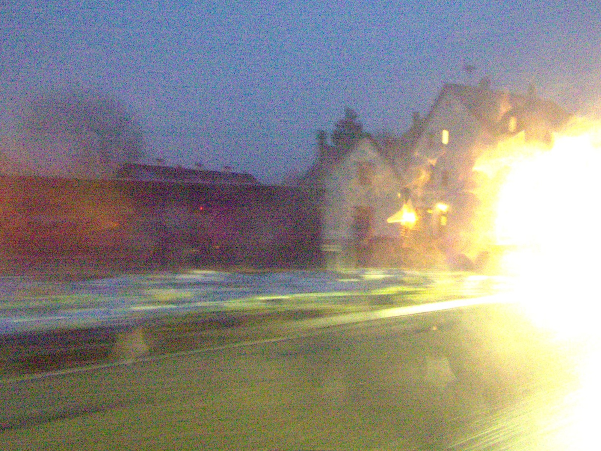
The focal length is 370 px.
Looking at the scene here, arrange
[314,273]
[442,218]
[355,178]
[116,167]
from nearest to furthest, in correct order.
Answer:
[314,273] → [355,178] → [116,167] → [442,218]

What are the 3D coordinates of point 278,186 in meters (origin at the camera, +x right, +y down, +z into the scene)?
(-1.47, -2.51, 25.09)

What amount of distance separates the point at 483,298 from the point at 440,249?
21807mm

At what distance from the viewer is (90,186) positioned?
896 inches

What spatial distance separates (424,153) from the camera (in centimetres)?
3806

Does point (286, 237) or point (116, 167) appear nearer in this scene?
point (286, 237)

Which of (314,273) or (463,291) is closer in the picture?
(463,291)

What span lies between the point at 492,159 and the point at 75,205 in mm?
30956

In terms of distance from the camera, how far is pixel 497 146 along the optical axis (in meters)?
29.5

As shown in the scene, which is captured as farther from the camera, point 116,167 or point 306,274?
point 116,167

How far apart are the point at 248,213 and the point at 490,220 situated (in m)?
19.6

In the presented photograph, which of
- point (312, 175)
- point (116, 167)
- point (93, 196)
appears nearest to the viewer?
point (93, 196)

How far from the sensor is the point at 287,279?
10575 mm

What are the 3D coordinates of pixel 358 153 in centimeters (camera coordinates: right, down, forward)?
(423, -494, 2640)

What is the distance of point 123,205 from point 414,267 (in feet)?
60.0

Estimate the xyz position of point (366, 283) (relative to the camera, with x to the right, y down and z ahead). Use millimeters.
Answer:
(1727, 1431, 9490)

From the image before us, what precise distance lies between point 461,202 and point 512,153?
563cm

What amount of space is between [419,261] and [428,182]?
2720cm

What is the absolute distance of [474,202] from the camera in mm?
31271

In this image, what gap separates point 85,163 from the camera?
3072 centimetres

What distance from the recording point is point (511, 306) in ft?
24.2

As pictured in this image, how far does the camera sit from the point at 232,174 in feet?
142

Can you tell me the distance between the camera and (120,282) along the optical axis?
10.3m
